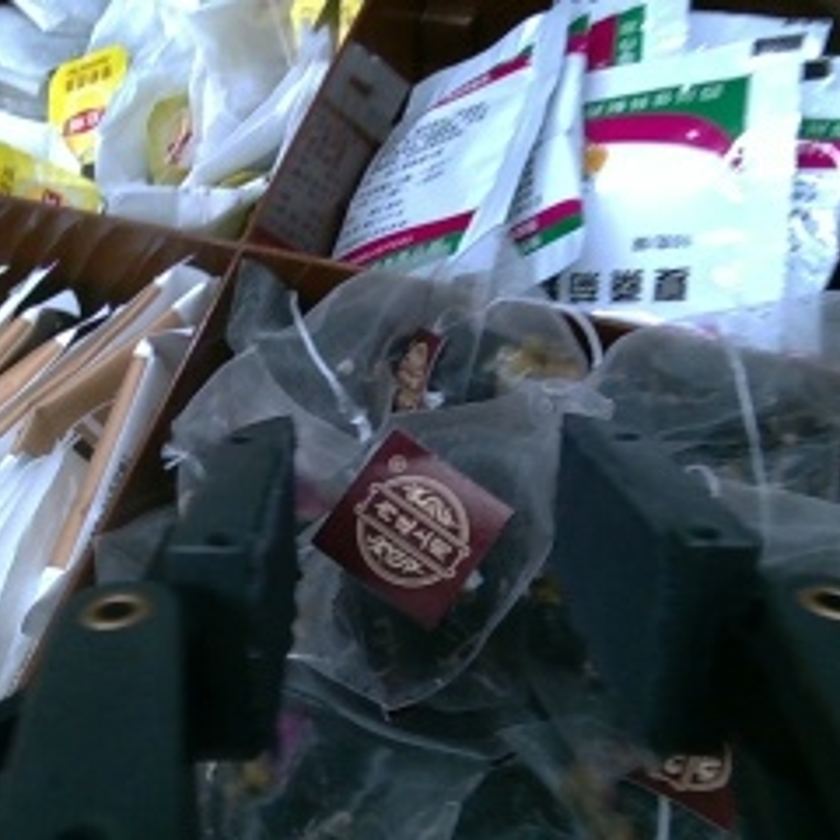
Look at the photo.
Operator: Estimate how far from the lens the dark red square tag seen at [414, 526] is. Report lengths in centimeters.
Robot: 10.3 cm
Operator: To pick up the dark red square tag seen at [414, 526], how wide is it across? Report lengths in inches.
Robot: 0.8 in
